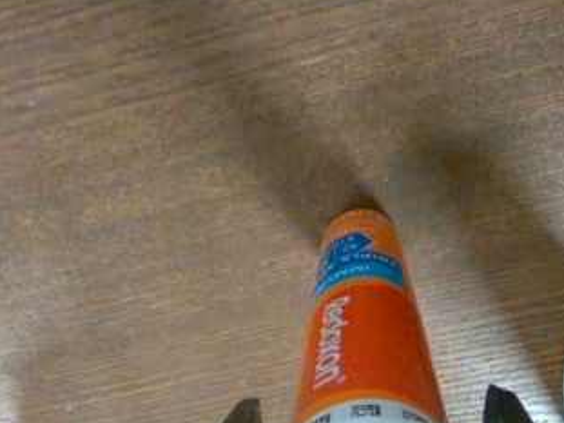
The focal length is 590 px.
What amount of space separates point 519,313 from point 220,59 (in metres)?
0.14

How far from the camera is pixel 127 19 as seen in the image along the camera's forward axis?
0.649 ft

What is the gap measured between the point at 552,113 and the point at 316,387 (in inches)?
5.53

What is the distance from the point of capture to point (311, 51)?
193 millimetres

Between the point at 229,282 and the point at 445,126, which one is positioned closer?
the point at 445,126

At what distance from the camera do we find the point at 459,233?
20.0 cm

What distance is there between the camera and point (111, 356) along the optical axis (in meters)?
0.23

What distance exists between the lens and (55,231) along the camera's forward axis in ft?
0.71

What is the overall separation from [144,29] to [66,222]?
2.87 inches

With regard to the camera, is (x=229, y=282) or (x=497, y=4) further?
(x=229, y=282)

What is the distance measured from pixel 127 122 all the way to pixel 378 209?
0.09 metres

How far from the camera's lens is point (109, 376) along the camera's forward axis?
0.23 meters

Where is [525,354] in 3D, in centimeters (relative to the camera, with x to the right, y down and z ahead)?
(8.9, 5.3, 20.8)

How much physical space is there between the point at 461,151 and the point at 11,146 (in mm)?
154

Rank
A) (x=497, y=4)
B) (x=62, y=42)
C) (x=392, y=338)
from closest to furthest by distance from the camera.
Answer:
1. (x=392, y=338)
2. (x=497, y=4)
3. (x=62, y=42)

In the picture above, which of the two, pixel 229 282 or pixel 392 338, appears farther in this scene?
pixel 229 282

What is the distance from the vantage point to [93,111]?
20.6cm

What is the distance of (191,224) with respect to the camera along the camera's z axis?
8.31 inches

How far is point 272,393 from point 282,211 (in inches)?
2.77

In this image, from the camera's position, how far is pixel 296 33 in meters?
0.19

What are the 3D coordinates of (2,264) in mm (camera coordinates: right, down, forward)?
(-101, 19, 223)

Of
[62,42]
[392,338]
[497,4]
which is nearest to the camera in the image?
[392,338]

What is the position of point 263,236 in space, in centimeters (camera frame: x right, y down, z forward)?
(-0.6, 0.9, 20.9)
